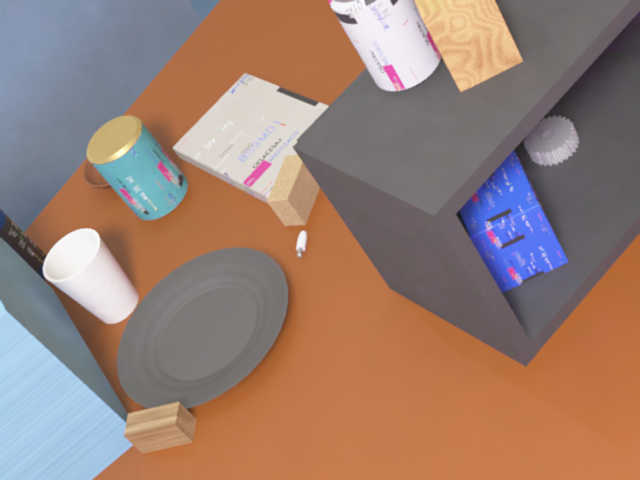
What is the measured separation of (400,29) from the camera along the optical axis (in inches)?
37.50

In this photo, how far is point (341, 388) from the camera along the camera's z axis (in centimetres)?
110.5

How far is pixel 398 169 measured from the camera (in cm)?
94.1

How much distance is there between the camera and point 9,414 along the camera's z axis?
3.591 ft

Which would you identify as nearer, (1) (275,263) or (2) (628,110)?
(2) (628,110)

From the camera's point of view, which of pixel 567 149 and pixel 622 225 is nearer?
pixel 622 225

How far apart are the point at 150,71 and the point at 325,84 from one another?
65.4 centimetres

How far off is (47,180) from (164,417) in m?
0.855

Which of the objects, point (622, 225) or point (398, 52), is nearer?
point (398, 52)

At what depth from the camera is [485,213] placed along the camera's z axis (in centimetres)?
102.4

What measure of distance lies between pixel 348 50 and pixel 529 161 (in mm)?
365

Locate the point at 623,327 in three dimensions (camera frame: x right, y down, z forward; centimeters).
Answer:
(25.7, 7.4, 100.4)

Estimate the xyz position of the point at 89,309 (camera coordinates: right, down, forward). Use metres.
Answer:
(-0.252, 0.076, 1.299)

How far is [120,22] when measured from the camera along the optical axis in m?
1.933

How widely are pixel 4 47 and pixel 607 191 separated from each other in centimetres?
105.4

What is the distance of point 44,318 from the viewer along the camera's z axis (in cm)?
119.5

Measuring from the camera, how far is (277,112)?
1397 mm
